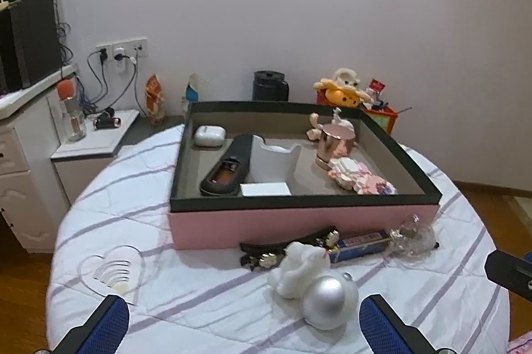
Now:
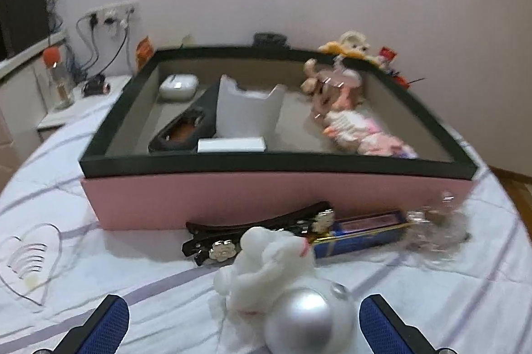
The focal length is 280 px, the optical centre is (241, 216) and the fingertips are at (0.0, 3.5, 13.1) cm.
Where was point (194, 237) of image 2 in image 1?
[247, 252]
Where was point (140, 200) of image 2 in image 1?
[210, 228]
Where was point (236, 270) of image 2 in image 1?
[283, 270]
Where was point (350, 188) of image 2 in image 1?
[349, 216]
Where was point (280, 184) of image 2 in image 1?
[302, 216]
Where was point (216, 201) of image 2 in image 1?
[259, 228]
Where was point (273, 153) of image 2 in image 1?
[297, 196]
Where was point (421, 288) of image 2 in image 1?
[400, 281]
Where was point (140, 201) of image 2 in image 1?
[209, 228]
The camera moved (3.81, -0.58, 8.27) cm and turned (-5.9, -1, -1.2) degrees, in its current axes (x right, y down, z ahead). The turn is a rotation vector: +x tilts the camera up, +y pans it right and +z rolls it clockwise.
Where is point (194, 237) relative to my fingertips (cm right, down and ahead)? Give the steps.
Same point in image 1: (247, 252)
Lens distortion: small
Without the rotation = (247, 252) rotated by (5.9, 1, 1.2) degrees = (251, 223)
Parallax in x = 251 - 194 = 57 px
Pixels from centre = 251 - 241 = 10 px
Depth = (focal length * move right - pixels from centre * move ahead) / parallax = (280 * 3.81 - 10 * 8.27) / 57 = (1066.8 - 82.7) / 57 = 984.1 / 57 = 17.3 cm
Right of the camera = (x - centre x) * depth / focal length = (194 - 241) * 17.3 / 280 = -2.9 cm
Down from the camera = (y - centre y) * depth / focal length = (237 - 216) * 17.3 / 280 = 1.3 cm
Offset = (right, down, depth) - fingertips = (-2.9, 1.3, 17.3) - (0.0, 3.5, 13.1) = (-2.9, -2.2, 4.2) cm
If I closed now, would that point be between the fingertips? no
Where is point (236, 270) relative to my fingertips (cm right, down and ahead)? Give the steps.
Same point in image 1: (283, 270)
Lens distortion: small
Without the rotation = (283, 270) rotated by (5.9, 1, 1.2) degrees = (287, 242)
Parallax in x = 287 - 236 = 51 px
Pixels from centre = 287 - 241 = 46 px
Depth = (focal length * move right - pixels from centre * move ahead) / parallax = (280 * 3.81 - 46 * 8.27) / 51 = (1066.8 - 380.42) / 51 = 686.38 / 51 = 13.5 cm
Right of the camera = (x - centre x) * depth / focal length = (236 - 241) * 13.5 / 280 = -0.2 cm
Down from the camera = (y - centre y) * depth / focal length = (270 - 216) * 13.5 / 280 = 2.6 cm
Offset = (right, down, depth) - fingertips = (-0.2, 2.6, 13.5) - (0.0, 3.5, 13.1) = (-0.2, -0.9, 0.4) cm
If I closed now, would that point be between the fingertips? maybe
